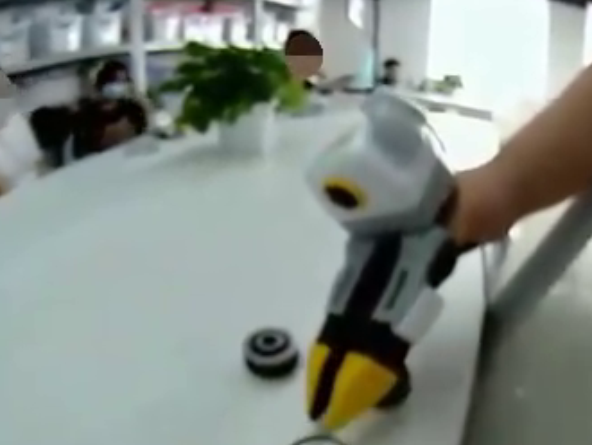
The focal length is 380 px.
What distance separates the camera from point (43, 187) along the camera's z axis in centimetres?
87.6

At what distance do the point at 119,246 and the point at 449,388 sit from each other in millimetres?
446

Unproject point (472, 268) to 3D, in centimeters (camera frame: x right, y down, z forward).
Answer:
(20.7, 4.8, 41.3)

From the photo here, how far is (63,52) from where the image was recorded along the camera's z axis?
1.743 m

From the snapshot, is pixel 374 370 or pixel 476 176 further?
pixel 476 176

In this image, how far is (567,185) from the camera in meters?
0.244

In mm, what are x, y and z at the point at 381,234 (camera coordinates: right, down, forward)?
(56, 7, 246)

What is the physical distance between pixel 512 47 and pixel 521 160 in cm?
519.7

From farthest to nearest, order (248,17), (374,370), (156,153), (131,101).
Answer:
(248,17)
(131,101)
(156,153)
(374,370)

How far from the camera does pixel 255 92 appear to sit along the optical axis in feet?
2.816

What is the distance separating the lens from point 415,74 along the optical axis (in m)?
4.769

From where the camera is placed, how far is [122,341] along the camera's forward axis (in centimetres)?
31.0

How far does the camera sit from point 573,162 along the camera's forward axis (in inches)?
9.27

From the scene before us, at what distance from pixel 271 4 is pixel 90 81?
209.0 cm

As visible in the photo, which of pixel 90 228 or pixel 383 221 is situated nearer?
pixel 383 221

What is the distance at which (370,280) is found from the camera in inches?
9.59

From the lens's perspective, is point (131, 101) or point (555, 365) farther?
point (131, 101)

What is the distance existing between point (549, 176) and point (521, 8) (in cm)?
535.1

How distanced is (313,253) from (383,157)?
0.257 metres

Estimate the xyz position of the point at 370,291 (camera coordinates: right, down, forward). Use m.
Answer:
(0.048, 0.044, 0.242)

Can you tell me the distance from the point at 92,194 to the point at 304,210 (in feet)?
1.581

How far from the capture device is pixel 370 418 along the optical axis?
22.9cm

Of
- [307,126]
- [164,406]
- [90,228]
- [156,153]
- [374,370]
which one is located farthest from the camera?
[307,126]
